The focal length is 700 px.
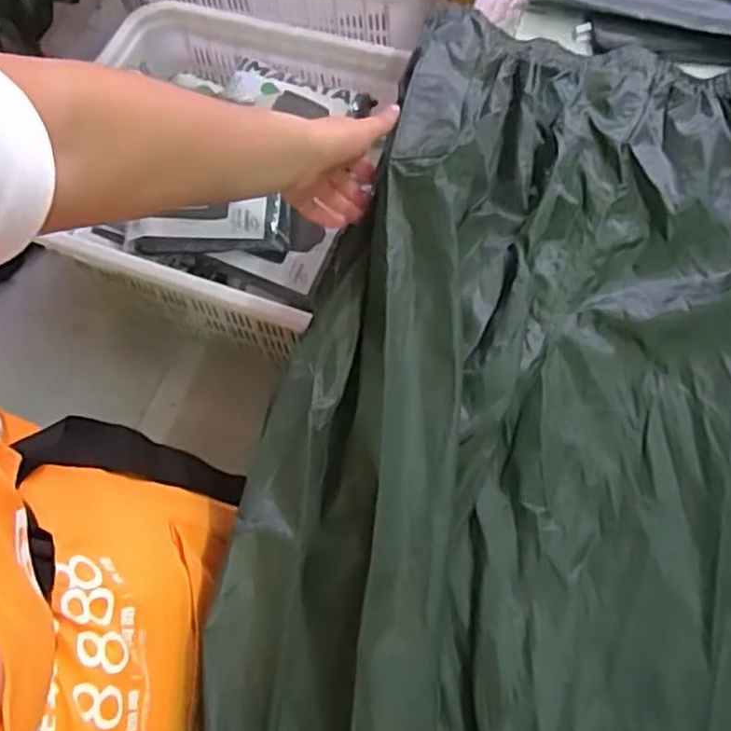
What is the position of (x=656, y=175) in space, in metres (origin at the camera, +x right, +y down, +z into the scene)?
(0.226, -0.149, 0.558)

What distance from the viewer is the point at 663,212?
55.0 cm

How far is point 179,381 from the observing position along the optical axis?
57.51 inches

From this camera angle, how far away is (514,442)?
1.618ft

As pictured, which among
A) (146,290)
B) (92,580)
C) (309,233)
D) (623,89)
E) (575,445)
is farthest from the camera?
(146,290)

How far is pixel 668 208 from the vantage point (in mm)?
549

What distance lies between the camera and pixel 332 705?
410 millimetres

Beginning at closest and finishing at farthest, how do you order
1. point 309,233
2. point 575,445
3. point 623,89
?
1. point 575,445
2. point 623,89
3. point 309,233

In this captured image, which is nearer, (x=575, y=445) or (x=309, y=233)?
(x=575, y=445)

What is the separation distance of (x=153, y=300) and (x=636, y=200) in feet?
3.04

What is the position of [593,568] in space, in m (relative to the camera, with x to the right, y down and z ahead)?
(0.145, 0.130, 0.464)

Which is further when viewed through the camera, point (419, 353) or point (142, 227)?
point (142, 227)

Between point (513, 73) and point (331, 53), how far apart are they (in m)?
0.74

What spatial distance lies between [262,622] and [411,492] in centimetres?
11.9

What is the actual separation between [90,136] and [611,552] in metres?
0.39

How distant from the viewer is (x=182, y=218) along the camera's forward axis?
1.13 m

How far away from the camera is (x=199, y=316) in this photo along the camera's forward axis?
49.95 inches

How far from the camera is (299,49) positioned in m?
1.29

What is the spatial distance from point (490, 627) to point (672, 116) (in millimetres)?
435

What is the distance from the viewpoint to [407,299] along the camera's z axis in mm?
490

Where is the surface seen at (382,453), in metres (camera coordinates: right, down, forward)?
(0.010, 0.056, 0.454)

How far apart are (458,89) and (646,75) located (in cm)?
16.5
